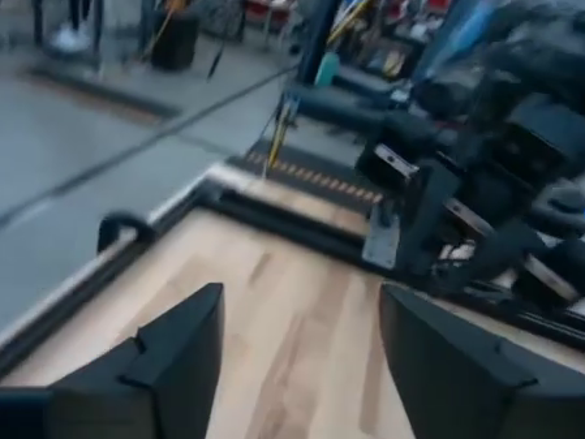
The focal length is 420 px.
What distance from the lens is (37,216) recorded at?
6.012 feet

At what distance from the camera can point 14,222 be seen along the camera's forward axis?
1.76 m

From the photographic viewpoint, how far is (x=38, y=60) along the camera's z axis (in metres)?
3.47

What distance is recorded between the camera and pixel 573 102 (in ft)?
1.01

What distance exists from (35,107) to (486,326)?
120.23 inches

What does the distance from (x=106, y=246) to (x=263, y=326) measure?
0.23 metres

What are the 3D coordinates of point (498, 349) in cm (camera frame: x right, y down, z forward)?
(3.4, 2.1, 7.1)

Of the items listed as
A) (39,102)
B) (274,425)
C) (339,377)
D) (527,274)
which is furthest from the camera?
(39,102)

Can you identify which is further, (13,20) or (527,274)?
(13,20)

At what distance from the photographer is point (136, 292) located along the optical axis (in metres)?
0.48

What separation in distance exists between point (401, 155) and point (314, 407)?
0.26 m

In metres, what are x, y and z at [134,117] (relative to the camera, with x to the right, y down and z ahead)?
(-1.145, -0.735, 2.995)

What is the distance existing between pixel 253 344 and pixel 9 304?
1354 millimetres

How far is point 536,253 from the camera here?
311 millimetres

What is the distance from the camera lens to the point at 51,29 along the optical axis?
11.744 feet

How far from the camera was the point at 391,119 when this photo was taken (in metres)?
0.34

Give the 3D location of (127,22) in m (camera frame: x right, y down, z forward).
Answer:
(-1.619, -1.920, 4.033)

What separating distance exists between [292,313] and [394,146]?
266mm

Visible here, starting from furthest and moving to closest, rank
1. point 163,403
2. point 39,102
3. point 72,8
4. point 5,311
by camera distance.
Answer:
point 72,8 → point 39,102 → point 5,311 → point 163,403

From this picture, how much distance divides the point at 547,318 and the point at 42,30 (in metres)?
4.18

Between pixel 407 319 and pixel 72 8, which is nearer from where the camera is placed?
pixel 407 319

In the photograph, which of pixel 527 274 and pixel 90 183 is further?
pixel 90 183

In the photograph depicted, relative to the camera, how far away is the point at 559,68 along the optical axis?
30.6 cm
